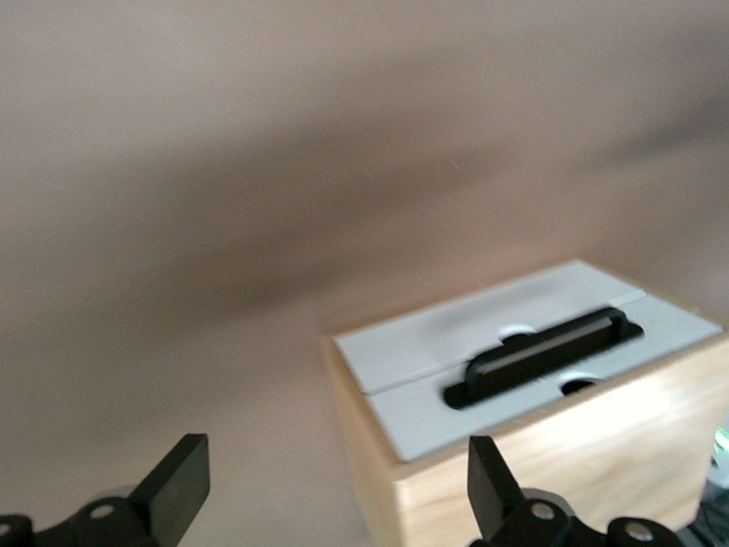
### Which has the larger depth value, pixel (175,252) or pixel (458,266)?
Pixel (458,266)

